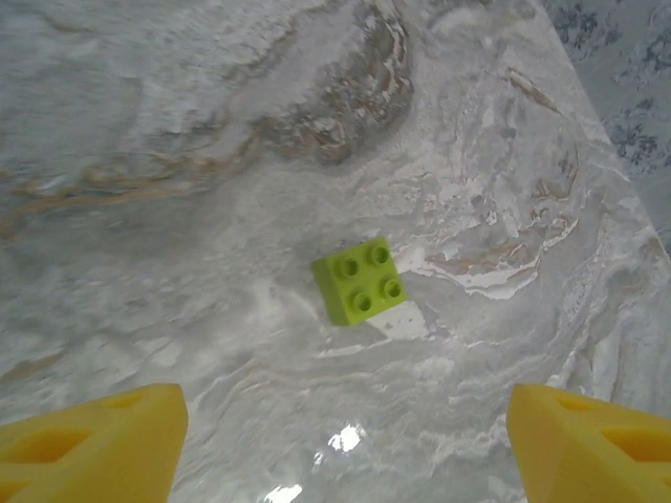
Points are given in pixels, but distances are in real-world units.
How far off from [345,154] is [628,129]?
299 millimetres

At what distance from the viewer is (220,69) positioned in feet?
0.62

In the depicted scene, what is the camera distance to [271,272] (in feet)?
0.60

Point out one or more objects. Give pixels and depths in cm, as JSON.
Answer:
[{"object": "lime green lego", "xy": [360, 280], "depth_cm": 18.0}]

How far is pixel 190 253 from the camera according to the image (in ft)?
0.56

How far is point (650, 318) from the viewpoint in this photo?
0.29 meters

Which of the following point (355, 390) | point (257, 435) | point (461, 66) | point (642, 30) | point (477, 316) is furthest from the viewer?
point (642, 30)

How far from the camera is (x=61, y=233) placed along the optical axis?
153mm

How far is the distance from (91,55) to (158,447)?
0.16 metres

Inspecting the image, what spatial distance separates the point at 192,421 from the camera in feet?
0.53

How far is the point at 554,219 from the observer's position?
26.4cm

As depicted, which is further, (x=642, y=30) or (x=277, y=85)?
(x=642, y=30)

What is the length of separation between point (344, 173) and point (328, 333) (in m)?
0.08

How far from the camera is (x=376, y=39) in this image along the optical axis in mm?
228

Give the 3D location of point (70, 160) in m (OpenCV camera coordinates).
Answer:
(-0.105, -0.036, 0.158)

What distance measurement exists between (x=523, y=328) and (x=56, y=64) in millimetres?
262

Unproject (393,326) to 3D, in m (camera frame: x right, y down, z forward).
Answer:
(0.026, 0.037, 0.205)

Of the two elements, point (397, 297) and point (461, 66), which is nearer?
point (397, 297)
